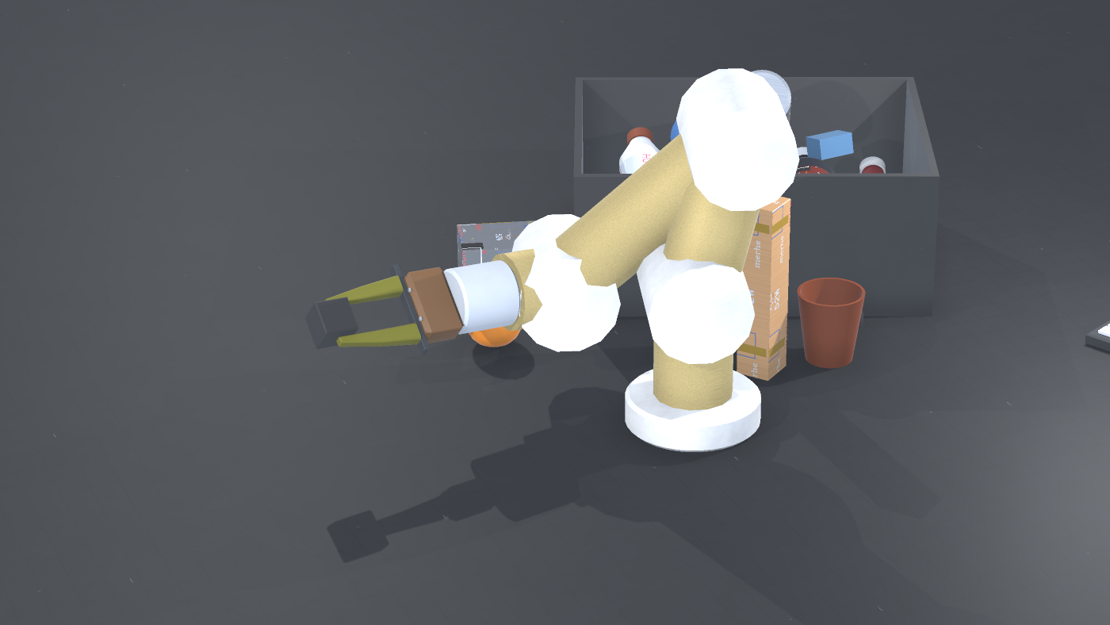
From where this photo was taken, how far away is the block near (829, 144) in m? Its depth is about 3.43 m.
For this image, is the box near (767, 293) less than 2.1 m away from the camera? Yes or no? No
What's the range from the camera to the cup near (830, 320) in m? The cup near (830, 320) sits about 3.19 m away.
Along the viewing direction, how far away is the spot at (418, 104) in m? About 3.93 m from the camera.
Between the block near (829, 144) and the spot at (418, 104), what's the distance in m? Roughly 0.71 m in a straight line.
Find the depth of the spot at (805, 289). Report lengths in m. Roughly 3.23 m from the viewpoint.
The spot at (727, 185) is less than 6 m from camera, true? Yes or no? Yes
